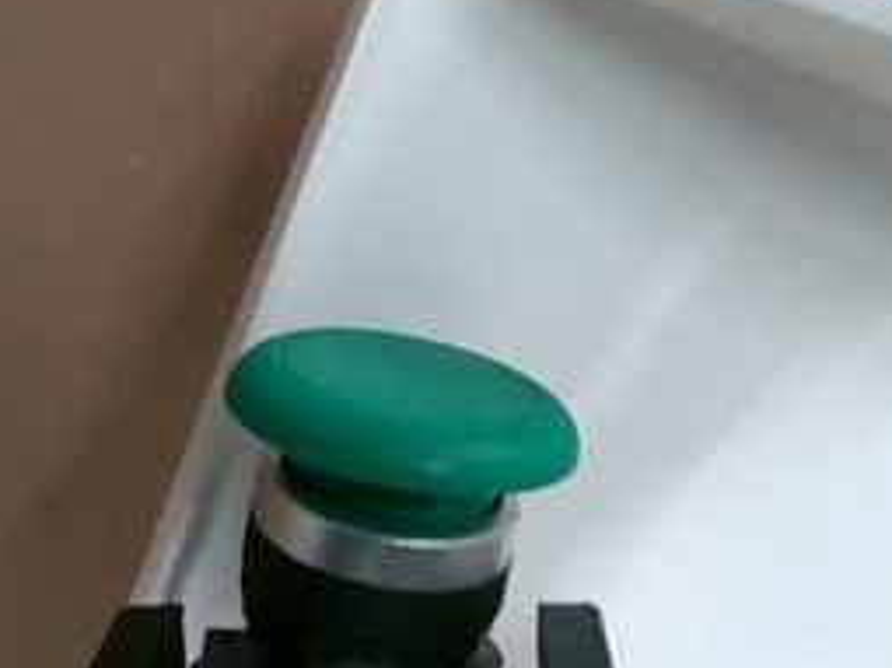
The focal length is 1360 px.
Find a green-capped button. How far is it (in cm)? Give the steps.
Location: (404, 435)
Opposite edges: (224, 398), (571, 467)
Size in the image = √((571 − 224)² + (467 − 398)²) = 354 px
Physical size ≈ 3.6 cm
Depth = focal length × physical size / size in the image = 1360 × 3.6 / 354 = 13.8 cm
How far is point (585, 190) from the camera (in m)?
0.18
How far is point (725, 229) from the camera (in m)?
0.19
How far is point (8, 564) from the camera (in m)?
0.26
